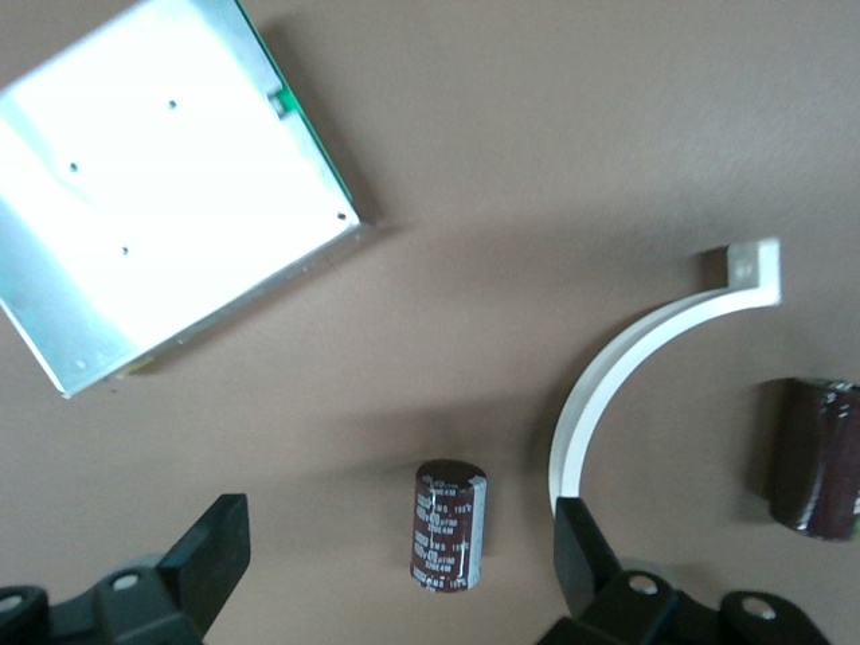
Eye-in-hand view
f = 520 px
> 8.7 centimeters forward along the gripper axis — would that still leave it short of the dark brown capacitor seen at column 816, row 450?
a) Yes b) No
b
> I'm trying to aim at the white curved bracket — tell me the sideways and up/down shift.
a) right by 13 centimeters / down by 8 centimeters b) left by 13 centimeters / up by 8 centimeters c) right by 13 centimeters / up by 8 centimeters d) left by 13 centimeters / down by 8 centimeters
c
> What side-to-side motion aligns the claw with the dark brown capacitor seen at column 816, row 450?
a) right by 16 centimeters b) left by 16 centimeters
a
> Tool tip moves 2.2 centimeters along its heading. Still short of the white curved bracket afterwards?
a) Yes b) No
a
